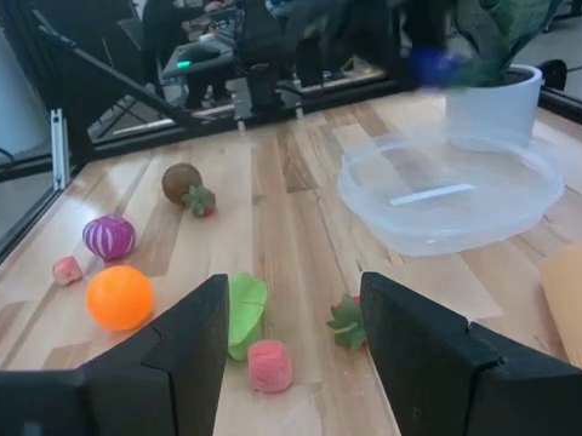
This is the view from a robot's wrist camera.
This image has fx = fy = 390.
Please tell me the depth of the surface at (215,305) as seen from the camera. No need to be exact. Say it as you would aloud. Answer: Eight centimetres
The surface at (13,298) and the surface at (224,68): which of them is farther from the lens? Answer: The surface at (224,68)
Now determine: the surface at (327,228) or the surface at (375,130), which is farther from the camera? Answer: The surface at (375,130)
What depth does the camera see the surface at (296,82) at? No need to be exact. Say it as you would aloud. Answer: Seventy-nine centimetres
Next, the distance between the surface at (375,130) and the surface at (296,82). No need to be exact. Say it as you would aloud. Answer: Twenty-six centimetres
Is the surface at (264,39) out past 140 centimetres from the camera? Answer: No
